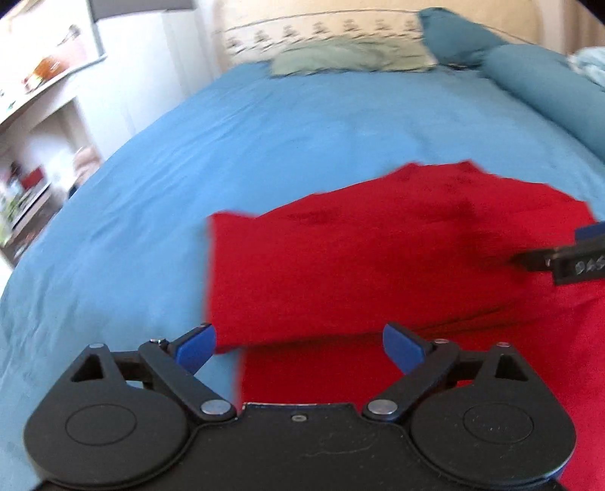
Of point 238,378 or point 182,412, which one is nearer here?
point 182,412

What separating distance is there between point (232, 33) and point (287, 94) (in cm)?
89.7

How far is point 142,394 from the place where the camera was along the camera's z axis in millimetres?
60

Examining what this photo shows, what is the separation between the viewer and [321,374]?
177 millimetres

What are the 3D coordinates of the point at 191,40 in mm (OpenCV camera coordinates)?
(-546, -1135, 1019)

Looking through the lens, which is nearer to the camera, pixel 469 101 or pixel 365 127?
pixel 365 127

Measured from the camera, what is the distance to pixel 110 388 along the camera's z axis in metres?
0.059

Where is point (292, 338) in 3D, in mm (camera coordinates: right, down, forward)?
(-5, 51, 192)

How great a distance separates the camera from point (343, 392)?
16.7 cm

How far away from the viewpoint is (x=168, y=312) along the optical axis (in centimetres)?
23.3

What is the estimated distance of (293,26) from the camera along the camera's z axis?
1.030 meters

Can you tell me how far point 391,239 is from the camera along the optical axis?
24.0 cm

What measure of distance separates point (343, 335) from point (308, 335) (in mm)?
24

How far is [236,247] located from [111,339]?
15.1cm

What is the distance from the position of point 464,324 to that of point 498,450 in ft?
0.536

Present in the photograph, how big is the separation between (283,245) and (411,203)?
5.61 inches

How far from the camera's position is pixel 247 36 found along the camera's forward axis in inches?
42.63

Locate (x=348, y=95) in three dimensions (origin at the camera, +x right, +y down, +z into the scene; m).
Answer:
(0.122, -0.425, 0.611)

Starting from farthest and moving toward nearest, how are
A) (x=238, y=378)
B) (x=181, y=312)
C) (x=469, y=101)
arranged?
1. (x=469, y=101)
2. (x=181, y=312)
3. (x=238, y=378)

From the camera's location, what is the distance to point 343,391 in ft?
0.549

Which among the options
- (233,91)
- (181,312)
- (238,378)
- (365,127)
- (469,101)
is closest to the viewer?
(238,378)

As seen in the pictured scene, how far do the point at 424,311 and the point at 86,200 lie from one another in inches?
21.90

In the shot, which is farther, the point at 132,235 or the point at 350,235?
the point at 132,235
